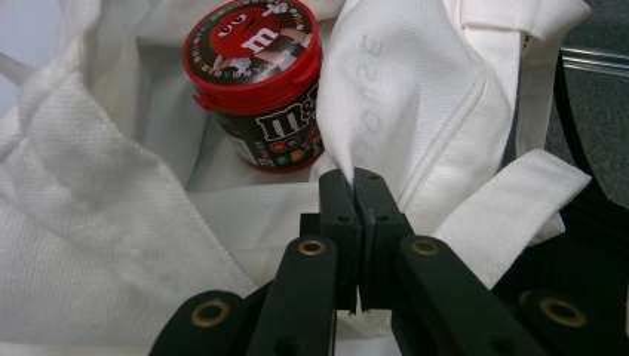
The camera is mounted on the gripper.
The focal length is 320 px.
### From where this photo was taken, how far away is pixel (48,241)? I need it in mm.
Roughly 79 mm

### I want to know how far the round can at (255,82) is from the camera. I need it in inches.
Roughly 5 in

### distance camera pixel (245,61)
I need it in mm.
Roughly 137 mm

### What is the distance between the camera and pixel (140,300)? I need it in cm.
Roughly 8 cm

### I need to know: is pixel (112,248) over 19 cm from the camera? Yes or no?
No

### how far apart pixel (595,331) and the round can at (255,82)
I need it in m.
Roughly 0.12 m

